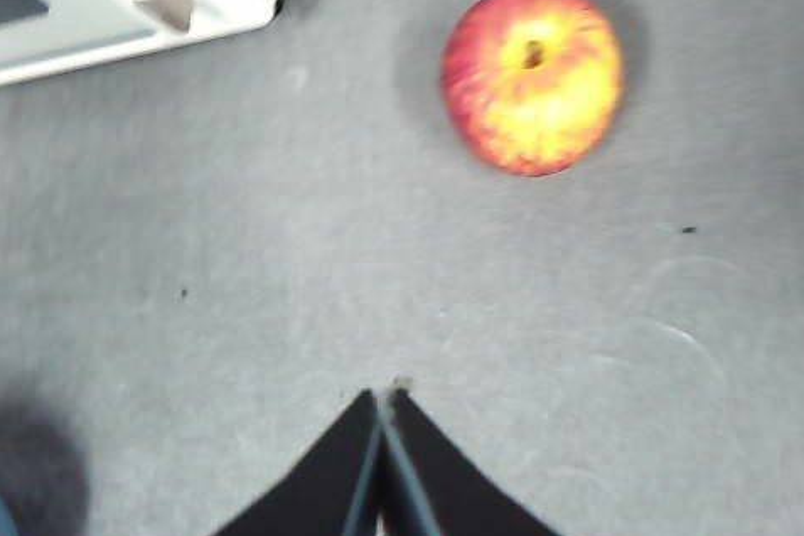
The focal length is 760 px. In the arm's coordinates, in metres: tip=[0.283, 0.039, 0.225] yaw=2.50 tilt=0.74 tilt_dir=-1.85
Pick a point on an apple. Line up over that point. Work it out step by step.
Apple: at (533, 80)
Where the gripper would land: (533, 468)
Gap right in the image ≈ 0.016 m
Gap up in the image ≈ 0.143 m
Image right, in the arm's axes = (cos(yaw), sin(yaw)) = (cos(2.50), sin(2.50)) = (-0.801, 0.598)
Image up, in the arm's axes = (-sin(yaw), cos(yaw)) = (-0.598, -0.801)
Move = gap right × image right + gap up × image up = 0.016 × (-0.801, 0.598) + 0.143 × (-0.598, -0.801) = (-0.098, -0.105) m
Target = tip + move = (0.283, 0.039) + (-0.098, -0.105) = (0.185, -0.066) m
Length of the move = √((-0.098)² + (-0.105)²) = 0.144 m
Lined up to begin with (within 0.02 m)? 0.144 ≥ 0.02, so no
